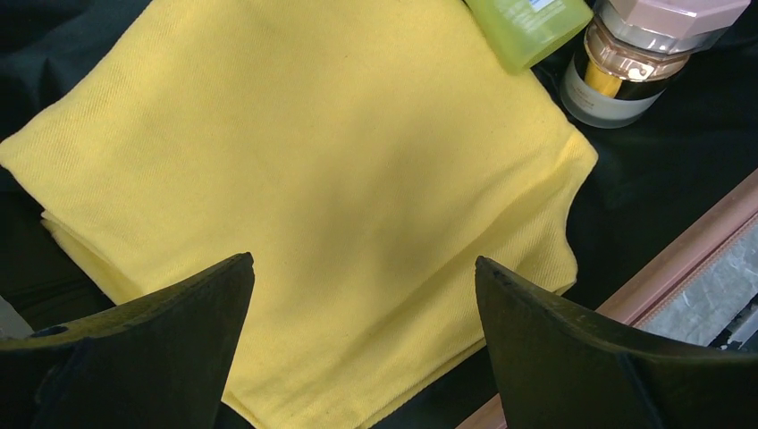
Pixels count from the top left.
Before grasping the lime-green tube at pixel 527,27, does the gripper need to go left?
no
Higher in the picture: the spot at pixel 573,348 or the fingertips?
the fingertips
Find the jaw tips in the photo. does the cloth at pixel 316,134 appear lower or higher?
higher
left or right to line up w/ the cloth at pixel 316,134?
left
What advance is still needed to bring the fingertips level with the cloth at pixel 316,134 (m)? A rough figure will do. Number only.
0.11
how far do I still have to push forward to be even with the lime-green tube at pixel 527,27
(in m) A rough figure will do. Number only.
0.13
